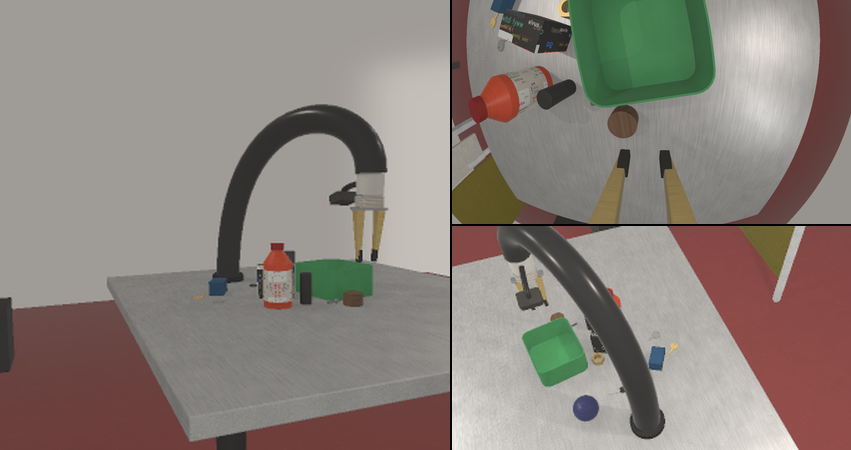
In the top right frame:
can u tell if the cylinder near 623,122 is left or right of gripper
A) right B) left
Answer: B) left
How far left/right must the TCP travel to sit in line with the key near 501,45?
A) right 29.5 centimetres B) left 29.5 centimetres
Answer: B) left 29.5 centimetres
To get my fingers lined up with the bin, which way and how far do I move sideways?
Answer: Left 0.7 centimetres
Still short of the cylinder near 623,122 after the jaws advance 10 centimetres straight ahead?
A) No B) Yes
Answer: A) No
